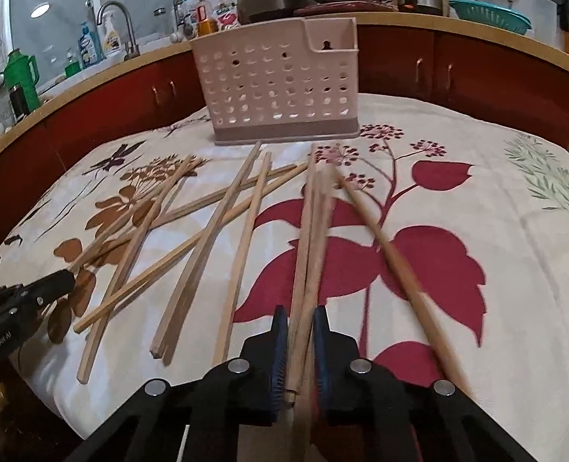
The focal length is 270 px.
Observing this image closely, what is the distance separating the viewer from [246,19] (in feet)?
3.103

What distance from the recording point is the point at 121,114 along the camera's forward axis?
0.692 m

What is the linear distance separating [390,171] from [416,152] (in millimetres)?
60

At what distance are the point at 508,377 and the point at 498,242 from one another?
103mm

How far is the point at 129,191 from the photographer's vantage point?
290 millimetres

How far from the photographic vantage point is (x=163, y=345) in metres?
0.125

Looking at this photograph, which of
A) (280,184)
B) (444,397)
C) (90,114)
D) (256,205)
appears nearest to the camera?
(444,397)

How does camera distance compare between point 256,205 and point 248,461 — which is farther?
point 256,205

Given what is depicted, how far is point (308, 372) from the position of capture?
11.5cm

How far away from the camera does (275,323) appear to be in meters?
0.105

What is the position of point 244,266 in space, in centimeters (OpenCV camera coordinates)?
(-2.6, 2.3, 17.2)

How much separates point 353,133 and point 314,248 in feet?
0.624

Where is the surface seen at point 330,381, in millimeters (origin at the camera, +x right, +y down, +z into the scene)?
(13, 45, 72)

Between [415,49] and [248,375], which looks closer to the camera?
[248,375]

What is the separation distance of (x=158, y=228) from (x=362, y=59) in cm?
69.7

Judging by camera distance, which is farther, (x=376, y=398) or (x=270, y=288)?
(x=270, y=288)

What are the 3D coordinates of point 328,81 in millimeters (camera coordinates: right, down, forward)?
(45, -163, 258)

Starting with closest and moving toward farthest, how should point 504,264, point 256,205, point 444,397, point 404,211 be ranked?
point 444,397
point 504,264
point 404,211
point 256,205

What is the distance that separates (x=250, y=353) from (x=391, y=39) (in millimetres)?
744

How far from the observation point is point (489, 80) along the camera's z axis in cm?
40.9

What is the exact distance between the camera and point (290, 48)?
0.772 feet

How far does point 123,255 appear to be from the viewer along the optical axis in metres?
0.191
